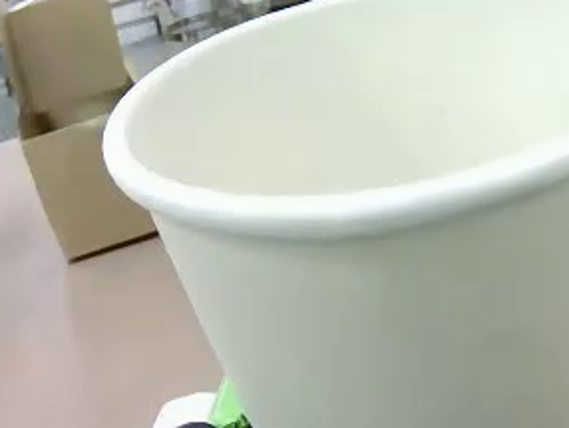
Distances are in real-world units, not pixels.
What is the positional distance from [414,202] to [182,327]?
1.158 ft

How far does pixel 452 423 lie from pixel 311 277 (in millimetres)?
27

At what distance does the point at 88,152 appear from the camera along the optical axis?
0.48 metres

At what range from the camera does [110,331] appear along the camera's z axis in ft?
1.38

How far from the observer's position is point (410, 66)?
14.0 cm

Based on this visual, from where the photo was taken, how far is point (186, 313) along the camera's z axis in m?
0.42

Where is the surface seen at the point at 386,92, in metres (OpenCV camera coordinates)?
(0.020, -0.024, 0.141)

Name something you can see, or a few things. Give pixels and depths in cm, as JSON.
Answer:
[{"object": "cup", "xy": [418, 263], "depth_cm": 7.1}]

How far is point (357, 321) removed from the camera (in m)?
0.08

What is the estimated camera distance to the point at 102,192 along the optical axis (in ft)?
1.64

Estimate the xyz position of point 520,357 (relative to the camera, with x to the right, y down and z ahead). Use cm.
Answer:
(2.6, 1.7, 7.8)

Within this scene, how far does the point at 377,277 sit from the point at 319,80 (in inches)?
2.88

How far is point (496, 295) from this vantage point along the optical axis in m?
0.07

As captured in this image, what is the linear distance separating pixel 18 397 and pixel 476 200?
0.37 metres

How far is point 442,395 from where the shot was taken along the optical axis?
8.2 cm
